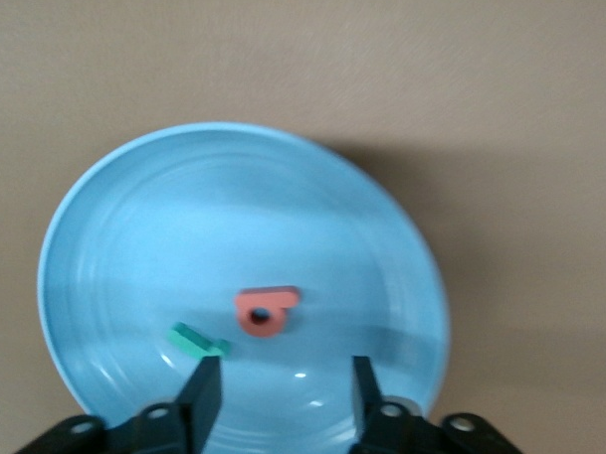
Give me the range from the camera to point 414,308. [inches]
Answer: 6.9 in
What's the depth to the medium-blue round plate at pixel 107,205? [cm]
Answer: 18.2 cm
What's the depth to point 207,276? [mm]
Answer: 192 mm
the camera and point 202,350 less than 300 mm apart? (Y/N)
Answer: Y
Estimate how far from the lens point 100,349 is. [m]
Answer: 0.202 m
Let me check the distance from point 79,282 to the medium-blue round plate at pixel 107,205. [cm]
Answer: 4.4 cm
